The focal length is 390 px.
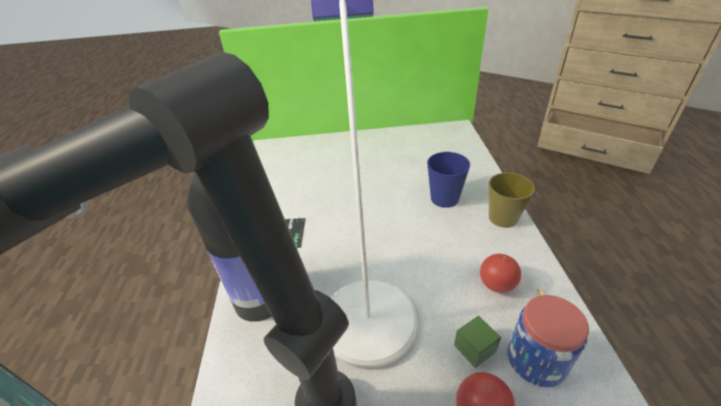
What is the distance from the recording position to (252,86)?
261mm

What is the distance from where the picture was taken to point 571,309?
0.495 meters

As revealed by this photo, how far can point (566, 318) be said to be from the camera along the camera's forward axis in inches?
19.13

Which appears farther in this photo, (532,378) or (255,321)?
(255,321)

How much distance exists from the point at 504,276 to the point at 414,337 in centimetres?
17.0

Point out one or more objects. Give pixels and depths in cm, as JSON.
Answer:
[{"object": "block", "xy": [476, 341], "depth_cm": 53.7}, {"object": "jar", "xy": [547, 340], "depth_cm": 46.6}, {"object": "cup", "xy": [504, 206], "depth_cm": 71.7}]

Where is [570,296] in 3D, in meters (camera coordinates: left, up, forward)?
(-0.343, -0.153, 0.632)

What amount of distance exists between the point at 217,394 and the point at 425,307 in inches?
13.17

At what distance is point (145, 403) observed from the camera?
1.193 meters

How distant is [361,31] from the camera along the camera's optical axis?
0.910 metres

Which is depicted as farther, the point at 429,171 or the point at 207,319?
the point at 207,319

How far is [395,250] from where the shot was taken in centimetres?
73.2

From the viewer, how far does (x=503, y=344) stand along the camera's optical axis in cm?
57.7

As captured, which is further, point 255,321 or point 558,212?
point 558,212

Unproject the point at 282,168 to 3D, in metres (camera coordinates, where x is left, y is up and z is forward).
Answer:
(0.193, 0.085, 0.959)

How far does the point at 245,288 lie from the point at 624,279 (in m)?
1.450

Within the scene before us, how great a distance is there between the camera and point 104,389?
4.054ft

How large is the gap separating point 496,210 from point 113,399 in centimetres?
128.2
